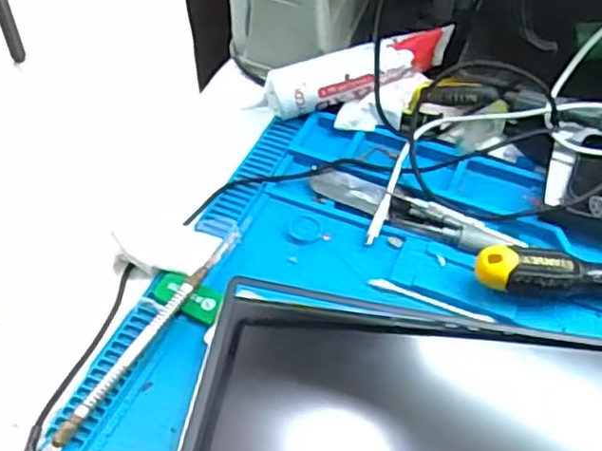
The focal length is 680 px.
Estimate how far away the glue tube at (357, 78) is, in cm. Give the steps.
Edge pixels: (264, 97), (449, 43)
Physical span: about 14.6 cm
Apparent span = sqrt((449 - 264)^2 + (97 - 43)^2) = 193 px
Depth = focal length * physical span / apparent span = 680 * 14.6 / 193 = 51.4 cm
